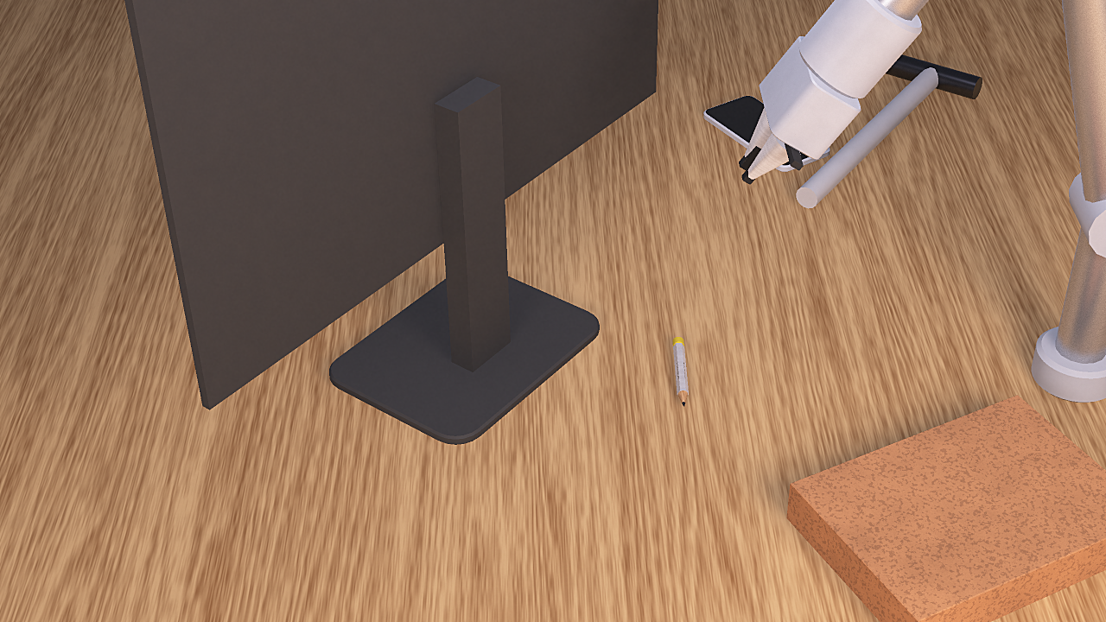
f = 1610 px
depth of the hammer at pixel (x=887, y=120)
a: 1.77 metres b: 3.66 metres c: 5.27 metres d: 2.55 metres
a
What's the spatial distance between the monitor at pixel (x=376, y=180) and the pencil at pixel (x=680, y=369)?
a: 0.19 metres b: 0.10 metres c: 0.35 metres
c
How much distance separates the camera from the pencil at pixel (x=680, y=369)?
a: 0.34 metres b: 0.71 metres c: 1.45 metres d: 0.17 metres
c
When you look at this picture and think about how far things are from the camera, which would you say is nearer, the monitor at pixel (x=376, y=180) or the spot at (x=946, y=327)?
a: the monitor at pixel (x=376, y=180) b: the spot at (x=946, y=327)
a
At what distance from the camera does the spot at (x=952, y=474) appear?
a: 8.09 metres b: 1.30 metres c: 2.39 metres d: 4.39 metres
b
